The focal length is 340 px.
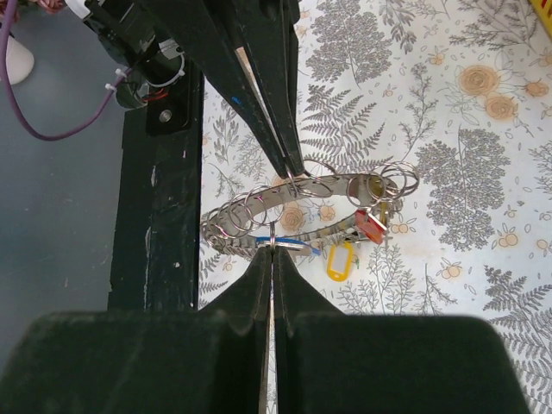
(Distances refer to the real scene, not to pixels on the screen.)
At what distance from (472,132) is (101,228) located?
1.539 ft

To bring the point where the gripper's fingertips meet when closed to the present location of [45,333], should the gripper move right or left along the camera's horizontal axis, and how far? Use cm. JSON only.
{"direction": "left", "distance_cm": 2.1}

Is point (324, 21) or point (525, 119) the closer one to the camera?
point (525, 119)

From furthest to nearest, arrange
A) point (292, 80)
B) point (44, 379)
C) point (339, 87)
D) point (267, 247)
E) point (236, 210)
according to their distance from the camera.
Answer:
point (339, 87) > point (236, 210) > point (292, 80) > point (267, 247) > point (44, 379)

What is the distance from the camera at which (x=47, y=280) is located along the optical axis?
46.0 cm

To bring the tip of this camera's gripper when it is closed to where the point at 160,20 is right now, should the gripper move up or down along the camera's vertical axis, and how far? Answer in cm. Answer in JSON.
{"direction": "up", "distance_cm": 8.8}

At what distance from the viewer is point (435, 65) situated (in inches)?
15.31

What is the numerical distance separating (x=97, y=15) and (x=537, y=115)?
47.3 cm

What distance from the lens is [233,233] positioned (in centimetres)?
21.6

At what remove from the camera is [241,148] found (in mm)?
431

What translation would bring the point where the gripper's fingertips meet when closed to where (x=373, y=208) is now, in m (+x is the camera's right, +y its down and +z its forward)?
(0.061, -0.021, 0.059)

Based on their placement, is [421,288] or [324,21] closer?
[421,288]

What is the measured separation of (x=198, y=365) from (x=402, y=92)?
16.48 inches

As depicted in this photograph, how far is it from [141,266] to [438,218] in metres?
0.347

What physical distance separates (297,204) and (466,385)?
1.170 feet

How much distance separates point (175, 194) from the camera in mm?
441

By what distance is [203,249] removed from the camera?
0.403 meters

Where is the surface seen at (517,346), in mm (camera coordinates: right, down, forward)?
(207, 116, 288)

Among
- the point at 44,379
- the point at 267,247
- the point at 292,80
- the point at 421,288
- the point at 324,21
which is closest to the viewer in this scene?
the point at 44,379

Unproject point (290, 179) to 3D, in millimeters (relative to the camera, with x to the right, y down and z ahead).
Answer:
(7, -16, 177)

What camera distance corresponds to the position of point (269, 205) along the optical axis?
0.645 feet

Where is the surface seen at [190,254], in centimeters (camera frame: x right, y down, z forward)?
(-10.4, 5.2, 40.8)

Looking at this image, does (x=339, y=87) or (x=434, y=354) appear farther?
(x=339, y=87)

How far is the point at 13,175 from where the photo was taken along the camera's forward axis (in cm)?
54.7

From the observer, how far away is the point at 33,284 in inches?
18.33

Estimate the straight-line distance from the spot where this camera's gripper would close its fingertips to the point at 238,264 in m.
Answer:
0.242

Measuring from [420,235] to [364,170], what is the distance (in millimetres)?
92
